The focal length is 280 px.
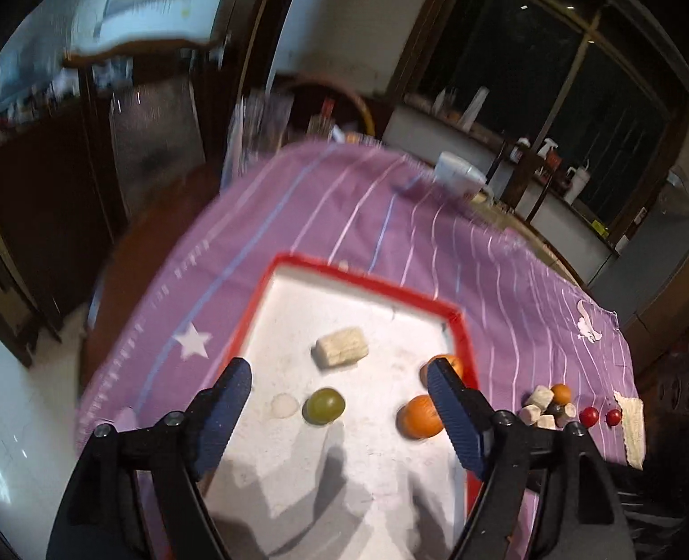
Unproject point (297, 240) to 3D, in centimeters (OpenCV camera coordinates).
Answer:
(-5.2, -4.3, 30.1)

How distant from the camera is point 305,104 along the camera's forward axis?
4.770 feet

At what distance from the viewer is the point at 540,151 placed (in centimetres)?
119.2

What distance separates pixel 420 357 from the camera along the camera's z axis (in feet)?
0.843

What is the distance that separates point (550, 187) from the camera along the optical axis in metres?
1.240

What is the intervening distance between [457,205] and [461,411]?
1.552 feet

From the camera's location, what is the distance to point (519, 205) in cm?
135.7

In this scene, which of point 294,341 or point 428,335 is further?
point 428,335

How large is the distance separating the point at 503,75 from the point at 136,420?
190.5 cm

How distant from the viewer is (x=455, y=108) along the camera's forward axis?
1.293m

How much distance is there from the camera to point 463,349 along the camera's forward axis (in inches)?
10.06

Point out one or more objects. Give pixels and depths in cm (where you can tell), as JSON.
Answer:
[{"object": "red-rimmed tray", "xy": [364, 273]}, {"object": "tabletop", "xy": [521, 300], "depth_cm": 39.1}, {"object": "ridged beige block", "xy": [341, 347], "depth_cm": 21.1}]

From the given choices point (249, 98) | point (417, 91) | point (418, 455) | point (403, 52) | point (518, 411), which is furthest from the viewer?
point (417, 91)

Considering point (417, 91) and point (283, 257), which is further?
point (417, 91)

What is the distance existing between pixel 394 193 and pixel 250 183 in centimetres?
23.5

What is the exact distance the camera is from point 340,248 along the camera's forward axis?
0.309 metres

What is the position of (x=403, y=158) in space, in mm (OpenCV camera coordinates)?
(98, -202, 421)

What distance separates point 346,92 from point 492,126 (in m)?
0.877
